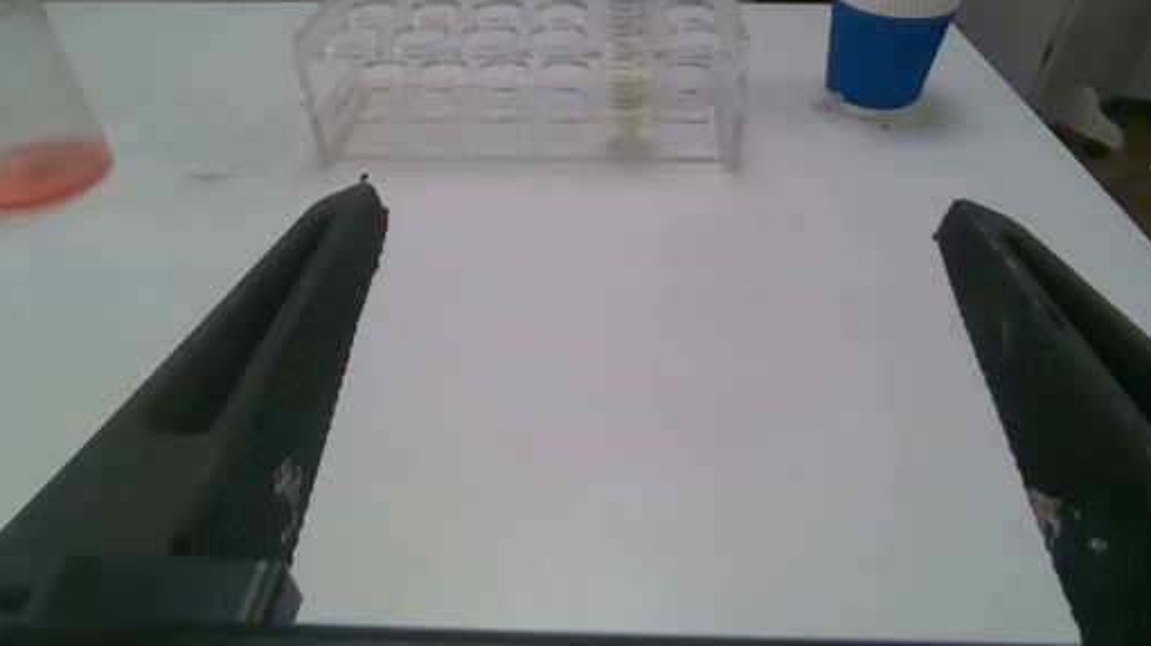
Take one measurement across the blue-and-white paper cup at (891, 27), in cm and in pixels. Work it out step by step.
Actual size ≈ 6.3 cm
Edges: (832, 24), (944, 31)
Apparent size = √((944 − 832)² + (31 − 24)²) = 112 px
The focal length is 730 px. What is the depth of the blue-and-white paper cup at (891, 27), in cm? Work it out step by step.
Depth = focal length × actual size / apparent size = 730 × 6.3 / 112 = 41.1 cm
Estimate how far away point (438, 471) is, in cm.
26.6
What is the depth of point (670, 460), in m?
0.269
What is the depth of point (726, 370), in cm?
30.1
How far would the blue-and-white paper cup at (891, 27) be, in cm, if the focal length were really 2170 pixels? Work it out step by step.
Depth = focal length × actual size / apparent size = 2170 × 6.3 / 112 = 122.1 cm
